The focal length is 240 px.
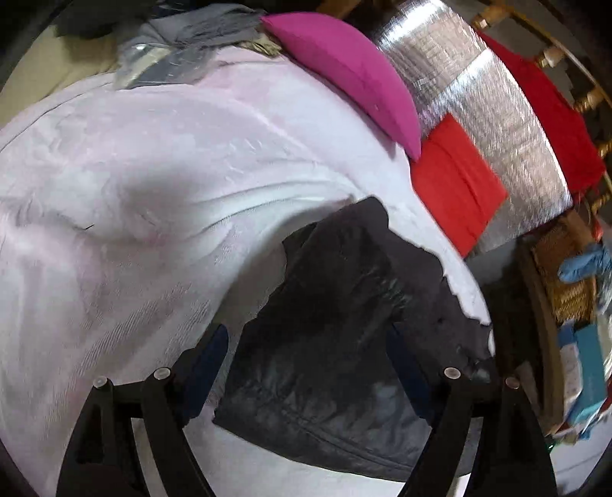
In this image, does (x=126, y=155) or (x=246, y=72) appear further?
(x=246, y=72)

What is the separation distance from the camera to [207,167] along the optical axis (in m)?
0.219

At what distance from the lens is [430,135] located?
2.005ft

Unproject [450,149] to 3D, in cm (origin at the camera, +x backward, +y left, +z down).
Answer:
(-59.9, -47.9, -37.4)

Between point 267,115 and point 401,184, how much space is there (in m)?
0.305

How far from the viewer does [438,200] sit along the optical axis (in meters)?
0.610

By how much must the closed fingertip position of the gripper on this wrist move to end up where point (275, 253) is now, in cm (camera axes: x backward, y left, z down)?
(-8.3, 2.6, -4.3)

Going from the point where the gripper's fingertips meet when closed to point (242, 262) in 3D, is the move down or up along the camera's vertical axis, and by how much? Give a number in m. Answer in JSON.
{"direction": "up", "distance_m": 0.035}

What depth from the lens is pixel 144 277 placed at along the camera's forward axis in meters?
0.138

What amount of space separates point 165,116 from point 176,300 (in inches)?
9.67

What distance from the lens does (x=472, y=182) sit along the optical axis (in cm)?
61.8

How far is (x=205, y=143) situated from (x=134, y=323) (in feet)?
0.705

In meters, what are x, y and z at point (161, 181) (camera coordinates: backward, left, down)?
(-0.181, 0.134, -0.077)

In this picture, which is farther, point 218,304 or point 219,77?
point 219,77

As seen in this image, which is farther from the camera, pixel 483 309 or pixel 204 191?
pixel 483 309

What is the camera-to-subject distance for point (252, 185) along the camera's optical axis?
0.781ft

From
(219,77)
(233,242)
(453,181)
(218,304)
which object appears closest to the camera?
(218,304)

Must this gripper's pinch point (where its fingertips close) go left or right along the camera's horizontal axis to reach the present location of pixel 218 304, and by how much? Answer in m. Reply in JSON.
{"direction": "left", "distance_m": 0.063}

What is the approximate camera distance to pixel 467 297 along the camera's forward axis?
0.518 m

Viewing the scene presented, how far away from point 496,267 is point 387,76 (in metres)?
1.005

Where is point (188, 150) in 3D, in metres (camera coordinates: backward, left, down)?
(-0.216, 0.129, -0.124)

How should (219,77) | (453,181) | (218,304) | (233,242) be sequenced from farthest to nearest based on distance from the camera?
(453,181) → (219,77) → (233,242) → (218,304)

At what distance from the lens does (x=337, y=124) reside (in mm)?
370

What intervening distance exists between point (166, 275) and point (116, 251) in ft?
0.154

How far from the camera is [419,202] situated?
1.766 feet

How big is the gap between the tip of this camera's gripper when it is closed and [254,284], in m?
0.072

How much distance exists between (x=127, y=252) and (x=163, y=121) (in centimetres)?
19.3
